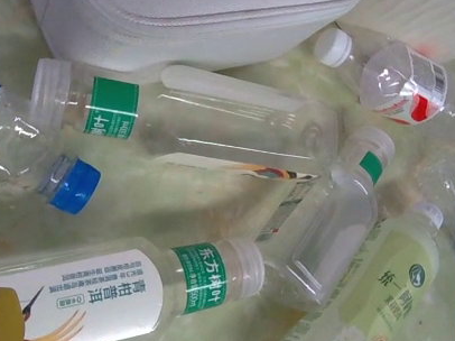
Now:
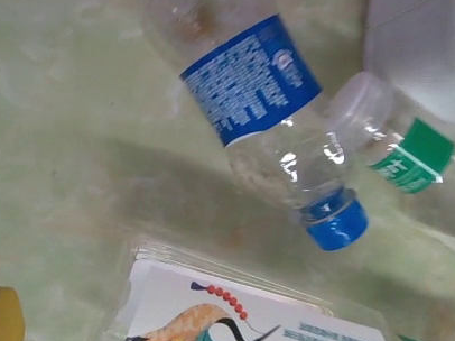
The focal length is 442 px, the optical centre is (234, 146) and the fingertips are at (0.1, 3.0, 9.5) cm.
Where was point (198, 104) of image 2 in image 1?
out of view
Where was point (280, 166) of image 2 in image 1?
out of view
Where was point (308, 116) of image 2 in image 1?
out of view
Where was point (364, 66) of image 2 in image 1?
[53, 54]
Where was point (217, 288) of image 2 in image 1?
out of view
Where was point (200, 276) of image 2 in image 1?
out of view
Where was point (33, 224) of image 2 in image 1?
out of view
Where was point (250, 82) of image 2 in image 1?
out of view
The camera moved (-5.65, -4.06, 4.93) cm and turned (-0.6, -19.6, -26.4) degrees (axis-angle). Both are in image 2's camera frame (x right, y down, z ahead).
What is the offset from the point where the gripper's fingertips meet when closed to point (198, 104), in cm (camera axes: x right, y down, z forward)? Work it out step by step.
In image 1: out of view, so can't triangulate
Estimated depth ≈ 20.9 cm
Right of the camera = (x − centre x) × depth / focal length = (198 − 234) × 20.9 / 442 = -1.7 cm
Down from the camera = (y − centre y) × depth / focal length = (104 − 146) × 20.9 / 442 = -2.0 cm
Offset = (right, down, depth) − fingertips = (-1.7, -2.0, 20.9) − (0.1, 3.0, 9.5) = (-1.8, -5.0, 11.4) cm
Between the fingers? no
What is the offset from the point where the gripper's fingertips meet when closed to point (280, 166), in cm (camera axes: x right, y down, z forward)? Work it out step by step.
In image 1: out of view, so can't triangulate
Estimated depth ≈ 19.8 cm
Right of the camera = (x − centre x) × depth / focal length = (280 − 234) × 19.8 / 442 = 2.1 cm
Down from the camera = (y − centre y) × depth / focal length = (166 − 146) × 19.8 / 442 = 0.9 cm
Offset = (right, down, depth) − fingertips = (2.1, 0.9, 19.8) − (0.1, 3.0, 9.5) = (2.0, -2.1, 10.3) cm
Between the fingers? no
